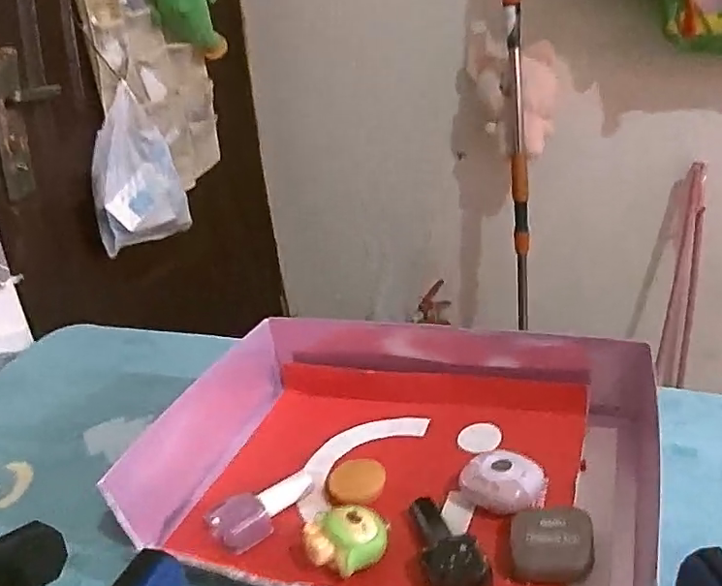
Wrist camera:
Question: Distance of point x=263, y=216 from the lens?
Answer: around 1.58 metres

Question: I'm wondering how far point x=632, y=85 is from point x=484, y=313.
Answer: around 0.68 metres

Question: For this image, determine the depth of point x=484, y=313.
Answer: around 1.49 metres

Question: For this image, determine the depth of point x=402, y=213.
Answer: around 1.46 metres

